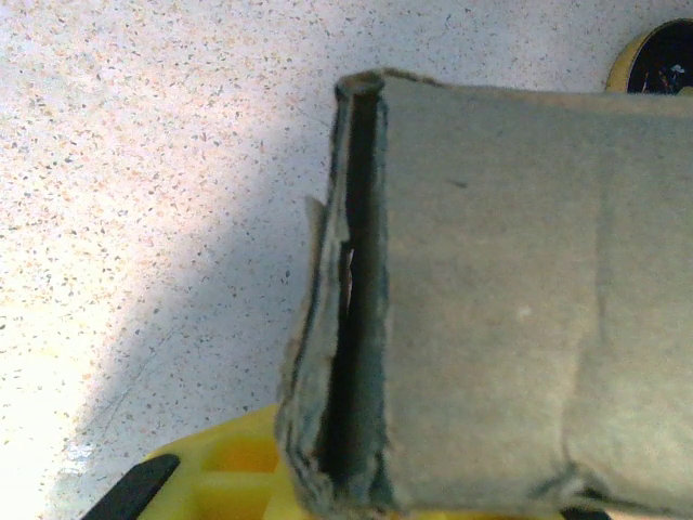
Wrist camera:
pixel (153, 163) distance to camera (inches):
11
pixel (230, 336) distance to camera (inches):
12
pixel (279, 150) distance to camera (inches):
12
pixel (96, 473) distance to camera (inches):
11
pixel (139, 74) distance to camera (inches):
11
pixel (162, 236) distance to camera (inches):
11
